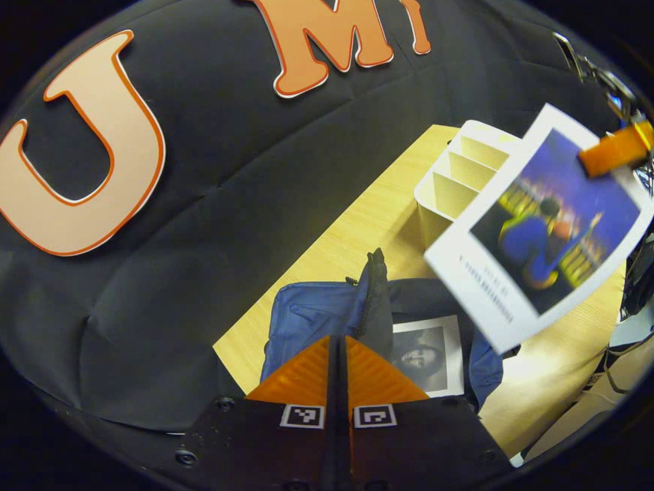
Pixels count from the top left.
Ranking the wooden table at (360, 224) and the blue schoolbag at (308, 317) by depth, the farther comes out as the wooden table.
The estimated depth of point (374, 154) from the camera is six hundred ten millimetres.
The Euclidean distance from the blue schoolbag at (308, 317) to the wooden table at (360, 224) measures three hundred twenty-five millimetres.
The distance separating point (261, 313) and point (374, 217) is roughly four hundred one millimetres.
From the viewpoint of this photo, point (213, 214) is three hundred forty-six millimetres away.
In this image, the depth of point (402, 133) is roughly six hundred sixty-three millimetres.
The estimated depth of point (261, 313) from the camera is five hundred fifty-one millimetres.
